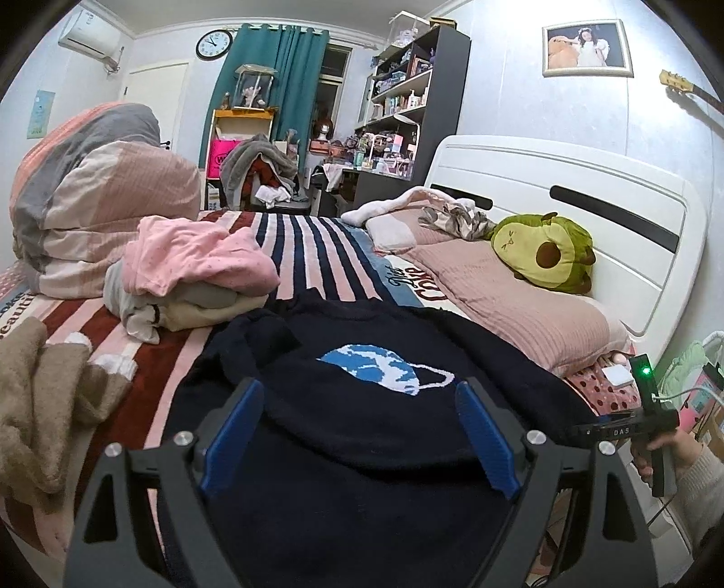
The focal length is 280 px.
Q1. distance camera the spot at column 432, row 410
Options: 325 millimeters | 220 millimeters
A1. 325 millimeters

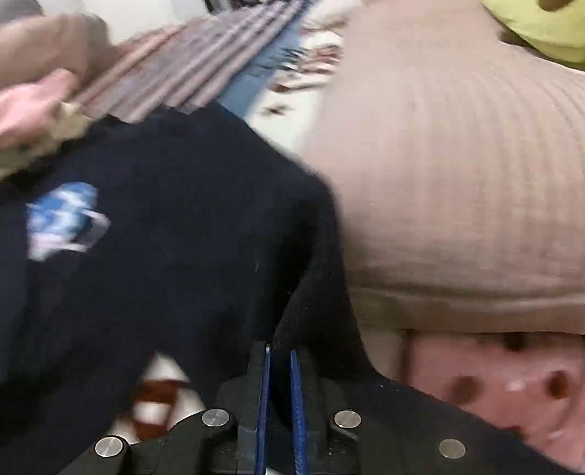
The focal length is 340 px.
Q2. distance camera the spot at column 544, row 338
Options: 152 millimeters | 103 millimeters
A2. 152 millimeters

